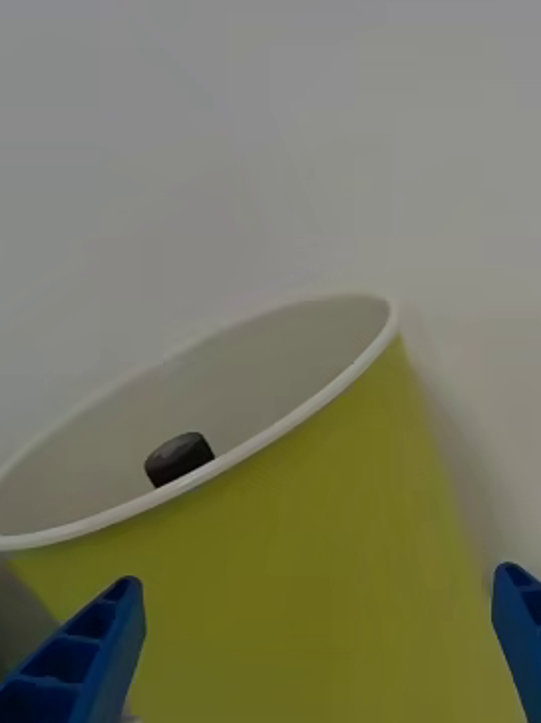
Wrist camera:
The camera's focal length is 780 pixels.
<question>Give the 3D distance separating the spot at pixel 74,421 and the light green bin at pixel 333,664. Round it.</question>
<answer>20 cm.</answer>
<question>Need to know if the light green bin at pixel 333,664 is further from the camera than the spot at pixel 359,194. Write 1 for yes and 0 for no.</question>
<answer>0</answer>
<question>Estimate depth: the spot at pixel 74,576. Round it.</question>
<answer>27 cm.</answer>
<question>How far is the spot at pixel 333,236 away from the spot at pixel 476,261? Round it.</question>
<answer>8 cm.</answer>
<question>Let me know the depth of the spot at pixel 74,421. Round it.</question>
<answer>42 cm.</answer>
